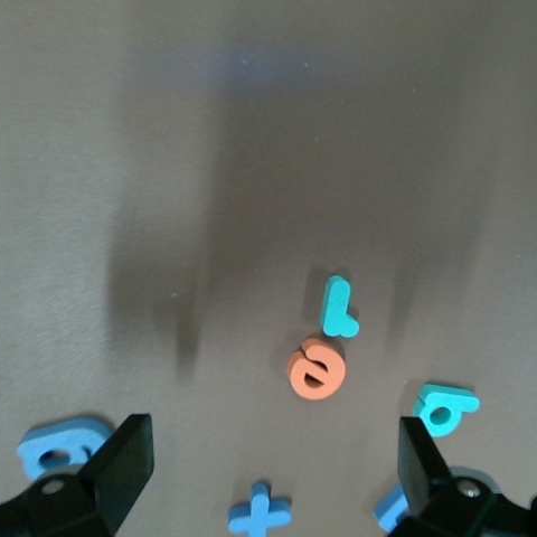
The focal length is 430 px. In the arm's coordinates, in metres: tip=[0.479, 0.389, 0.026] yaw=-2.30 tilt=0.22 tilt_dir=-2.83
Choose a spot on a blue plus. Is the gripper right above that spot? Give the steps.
Blue plus: pixel (258, 512)
Where the gripper would land: (268, 383)
Error right in the picture ≈ -0.007 m
Error up in the picture ≈ -0.064 m
Picture right, in the arm's axes = (cos(yaw), sin(yaw)) = (cos(-2.30), sin(-2.30)) = (-0.666, -0.746)
Picture up, in the arm's axes = (-sin(yaw), cos(yaw)) = (0.746, -0.666)
Move = error right · picture right + error up · picture up = -0.007 · (-0.666, -0.746) + (-0.064) · (0.746, -0.666) = (-0.043, 0.048) m
Goal = tip + move = (0.479, 0.389) + (-0.043, 0.048) = (0.436, 0.437) m
Length of the move = √((-0.043)² + 0.048²) = 0.064 m
Lined up (within 0.02 m)? 0.064 ≥ 0.02, so no
